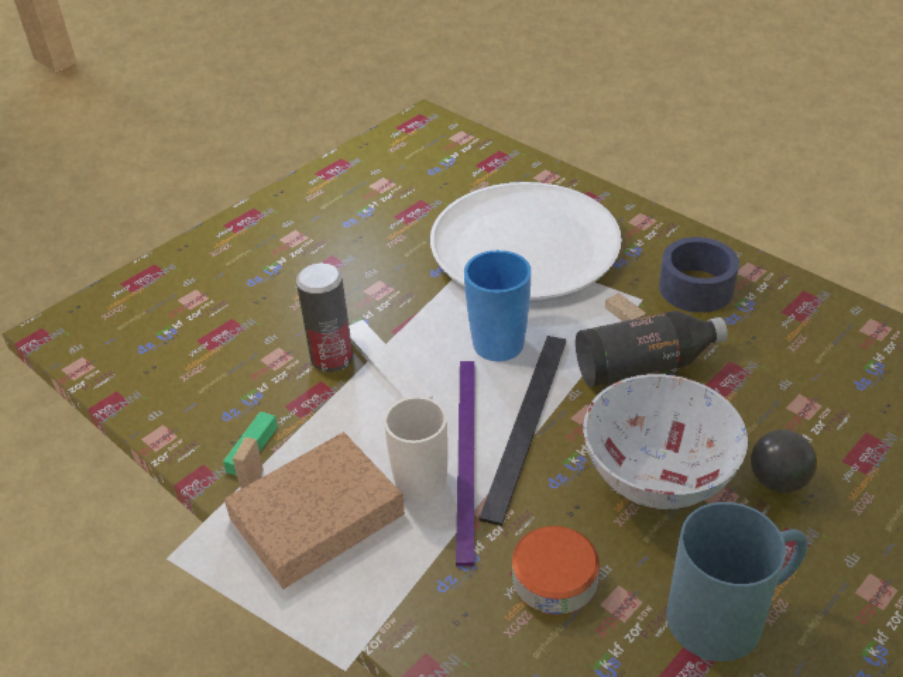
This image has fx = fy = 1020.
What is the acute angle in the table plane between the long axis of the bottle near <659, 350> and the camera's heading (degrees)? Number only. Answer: 77
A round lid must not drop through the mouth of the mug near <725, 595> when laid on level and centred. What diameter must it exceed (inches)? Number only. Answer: 3
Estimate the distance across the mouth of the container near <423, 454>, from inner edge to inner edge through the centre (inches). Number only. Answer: 2
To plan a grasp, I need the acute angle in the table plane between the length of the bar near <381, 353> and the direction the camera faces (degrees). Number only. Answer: 32
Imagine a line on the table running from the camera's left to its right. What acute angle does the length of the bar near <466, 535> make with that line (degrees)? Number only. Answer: 89
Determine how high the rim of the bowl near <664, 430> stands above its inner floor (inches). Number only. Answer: 3
